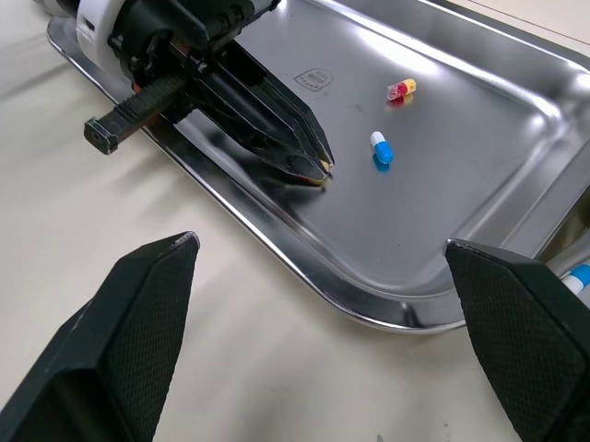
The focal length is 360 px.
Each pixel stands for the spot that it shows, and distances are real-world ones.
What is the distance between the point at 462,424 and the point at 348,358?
43 millimetres

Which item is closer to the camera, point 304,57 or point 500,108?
point 500,108

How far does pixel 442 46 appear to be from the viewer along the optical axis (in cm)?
23.5

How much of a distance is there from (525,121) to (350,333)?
0.16 meters

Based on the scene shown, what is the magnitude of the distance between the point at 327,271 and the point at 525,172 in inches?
4.90

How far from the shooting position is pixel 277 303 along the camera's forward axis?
147 mm

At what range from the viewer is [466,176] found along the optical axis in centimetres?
18.0

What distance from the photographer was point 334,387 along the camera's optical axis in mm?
128

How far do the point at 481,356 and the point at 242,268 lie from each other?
0.10 m

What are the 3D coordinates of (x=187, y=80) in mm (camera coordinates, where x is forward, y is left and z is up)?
(155, 47, 62)

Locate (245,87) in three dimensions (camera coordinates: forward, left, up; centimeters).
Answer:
(15.5, 2.2, 5.9)

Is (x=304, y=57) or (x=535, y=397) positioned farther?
(x=304, y=57)

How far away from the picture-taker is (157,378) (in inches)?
2.86

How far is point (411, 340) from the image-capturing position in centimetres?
13.6

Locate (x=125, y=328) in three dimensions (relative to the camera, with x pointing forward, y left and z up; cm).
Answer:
(6.0, 2.8, -1.8)

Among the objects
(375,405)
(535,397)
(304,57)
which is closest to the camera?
(535,397)

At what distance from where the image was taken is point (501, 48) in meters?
0.21

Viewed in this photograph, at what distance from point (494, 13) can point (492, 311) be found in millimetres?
284

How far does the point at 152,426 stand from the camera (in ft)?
0.23

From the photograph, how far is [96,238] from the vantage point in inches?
6.55

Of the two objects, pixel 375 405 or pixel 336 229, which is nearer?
pixel 375 405

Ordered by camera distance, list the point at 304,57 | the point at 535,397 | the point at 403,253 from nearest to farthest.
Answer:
the point at 535,397, the point at 403,253, the point at 304,57

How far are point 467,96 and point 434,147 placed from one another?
0.172ft
